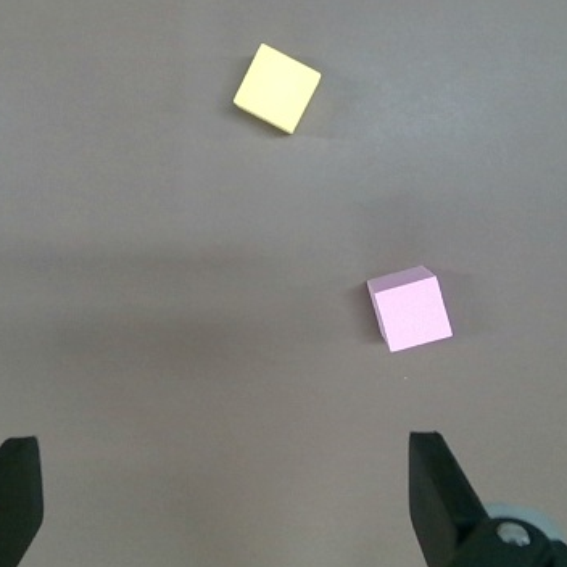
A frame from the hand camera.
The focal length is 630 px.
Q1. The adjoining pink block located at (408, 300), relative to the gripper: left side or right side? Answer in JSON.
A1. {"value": "right"}

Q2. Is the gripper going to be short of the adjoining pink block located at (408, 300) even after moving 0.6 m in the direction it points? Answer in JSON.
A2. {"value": false}

